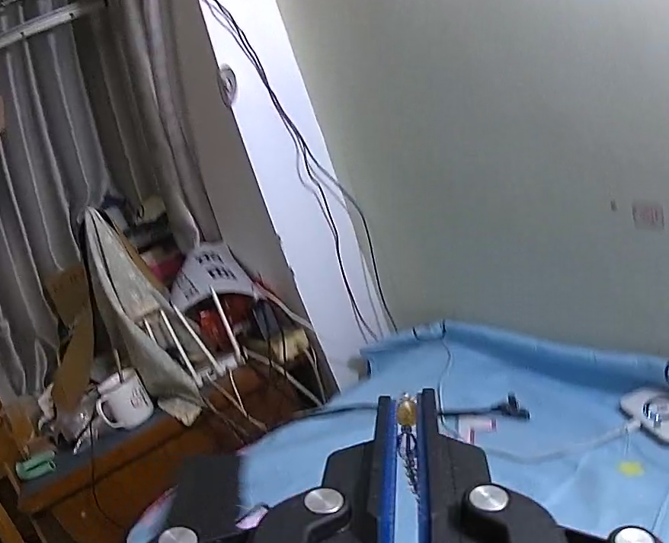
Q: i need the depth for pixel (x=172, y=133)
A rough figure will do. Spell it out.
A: one thousand forty-five millimetres
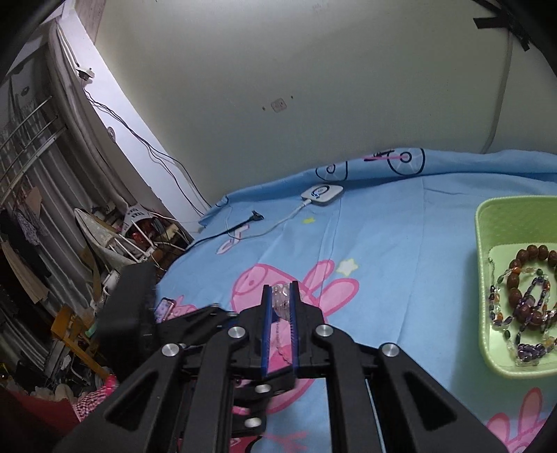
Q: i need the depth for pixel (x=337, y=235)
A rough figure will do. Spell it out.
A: three hundred twenty millimetres
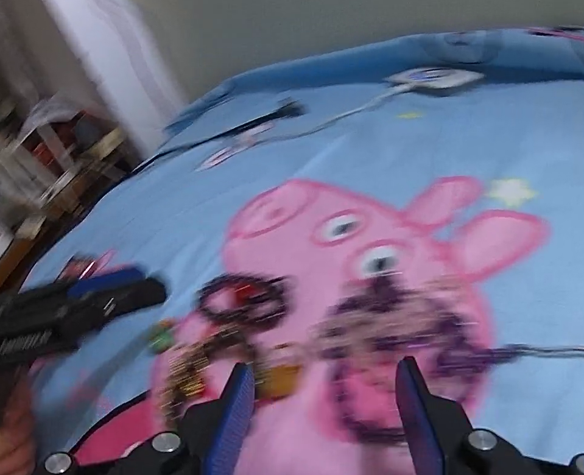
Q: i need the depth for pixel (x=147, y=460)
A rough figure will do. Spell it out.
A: sixty-six millimetres
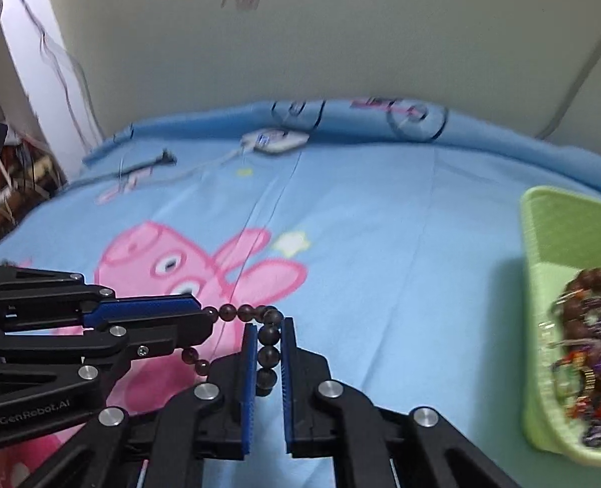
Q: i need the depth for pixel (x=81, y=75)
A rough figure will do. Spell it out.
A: five hundred forty-three millimetres
